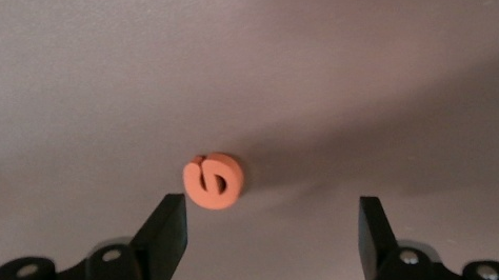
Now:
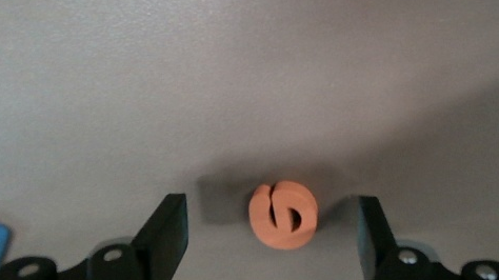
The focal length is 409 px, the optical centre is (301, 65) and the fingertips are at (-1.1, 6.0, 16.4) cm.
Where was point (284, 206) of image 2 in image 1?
[212, 173]
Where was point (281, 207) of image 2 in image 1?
[210, 175]
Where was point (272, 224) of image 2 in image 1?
[202, 189]
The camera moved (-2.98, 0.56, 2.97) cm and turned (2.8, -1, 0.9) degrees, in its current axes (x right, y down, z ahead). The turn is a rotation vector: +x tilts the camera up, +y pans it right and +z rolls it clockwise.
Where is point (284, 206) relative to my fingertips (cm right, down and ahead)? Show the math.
In image 1: (212, 173)
Lens distortion: small
Without the rotation = (212, 173) rotated by (-2.8, 1, -0.9) degrees = (220, 196)
Shift in x = 220 − 284 = -64 px
Pixels from centre = 220 − 301 = -81 px
Depth = (focal length × move right − pixels from centre × move ahead) ÷ shift = (409 × (-2.98) − (-81) × 2.97) ÷ (-64) = (-1218.82 − (-240.57)) ÷ (-64) = -978.25 ÷ (-64) = 15.3 cm
Right of the camera = (x − centre x) × depth ÷ focal length = (284 − 301) × 15.3 ÷ 409 = -0.6 cm
Down from the camera = (y − centre y) × depth ÷ focal length = (206 − 65) × 15.3 ÷ 409 = 5.3 cm
Offset = (right, down, depth) − fingertips = (-0.6, 5.3, 15.3) − (-1.1, 6.0, 16.4) = (0.5, -0.7, -1.1) cm
Would closing now pinch that exact spot? yes
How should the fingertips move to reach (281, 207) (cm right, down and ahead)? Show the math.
In image 1: (210, 175)
Lens distortion: small
Without the rotation = (210, 175) rotated by (-2.8, 1, -0.9) degrees = (218, 198)
Shift in x = 218 − 281 = -63 px
Pixels from centre = 218 − 301 = -83 px
Depth = (focal length × move right − pixels from centre × move ahead) ÷ shift = (409 × (-2.98) − (-83) × 2.97) ÷ (-63) = (-1218.82 − (-246.51)) ÷ (-63) = -972.31 ÷ (-63) = 15.4 cm
Right of the camera = (x − centre x) × depth ÷ focal length = (281 − 301) × 15.4 ÷ 409 = -0.8 cm
Down from the camera = (y − centre y) × depth ÷ focal length = (207 − 65) × 15.4 ÷ 409 = 5.3 cm
Offset = (right, down, depth) − fingertips = (-0.8, 5.3, 15.4) − (-1.1, 6.0, 16.4) = (0.3, -0.7, -1.0) cm
Would closing now pinch that exact spot? yes
